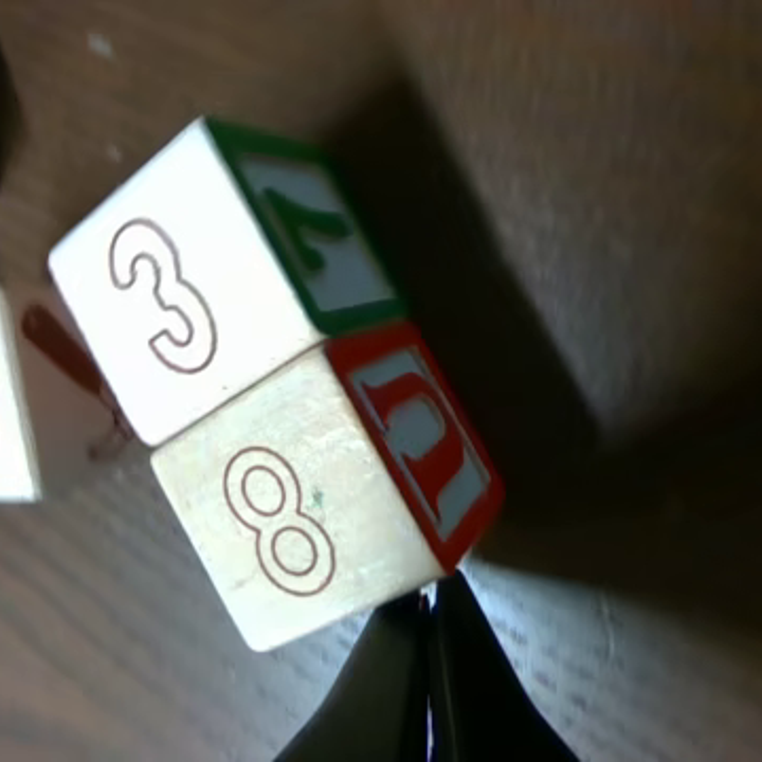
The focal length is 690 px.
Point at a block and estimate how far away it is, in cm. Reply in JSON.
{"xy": [216, 267], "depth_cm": 7.8}
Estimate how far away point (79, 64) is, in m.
0.117
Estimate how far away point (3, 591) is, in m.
0.149
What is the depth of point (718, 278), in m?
0.087
